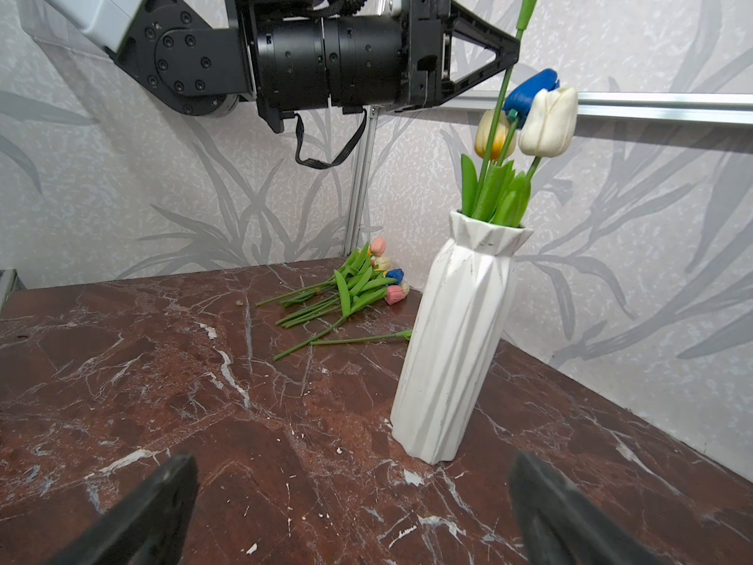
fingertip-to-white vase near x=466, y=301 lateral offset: Right: 10.6 cm
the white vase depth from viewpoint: 28.0 cm
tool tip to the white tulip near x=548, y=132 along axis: 18.6 cm
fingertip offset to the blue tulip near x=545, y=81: Right: 15.8 cm, up: 10.9 cm, forward: 22.9 cm
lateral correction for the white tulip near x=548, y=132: Right
